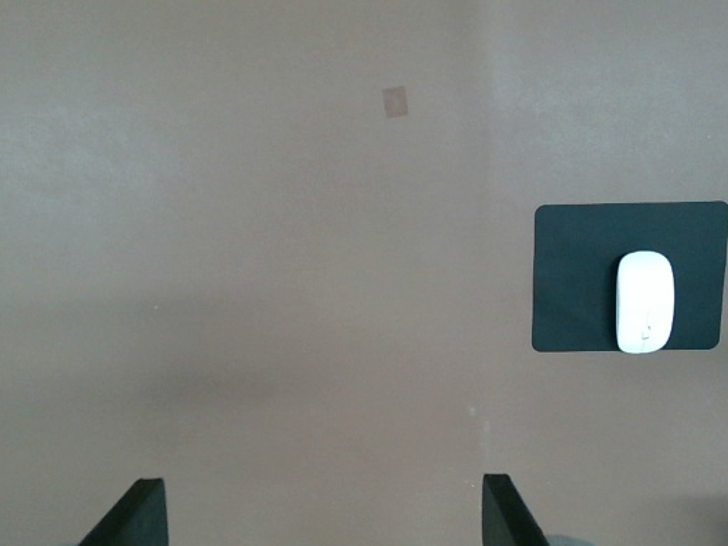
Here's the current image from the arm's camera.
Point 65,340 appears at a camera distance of 60 centimeters.
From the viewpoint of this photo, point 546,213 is 57 centimeters away.
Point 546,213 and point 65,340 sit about 55 centimeters from each other.
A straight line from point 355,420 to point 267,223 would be 24 centimeters long.
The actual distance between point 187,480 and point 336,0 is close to 56 centimeters.
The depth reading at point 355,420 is 61 centimeters.
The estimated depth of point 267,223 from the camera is 58 centimeters.
